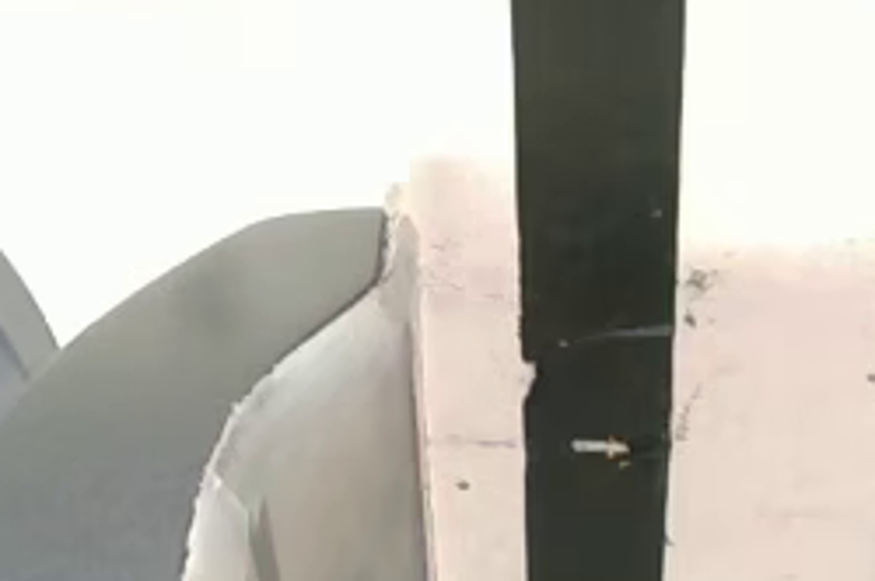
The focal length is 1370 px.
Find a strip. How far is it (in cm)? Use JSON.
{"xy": [600, 295], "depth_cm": 17.7}
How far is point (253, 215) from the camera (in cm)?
17.7
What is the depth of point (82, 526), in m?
0.083
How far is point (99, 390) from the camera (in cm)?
9.4
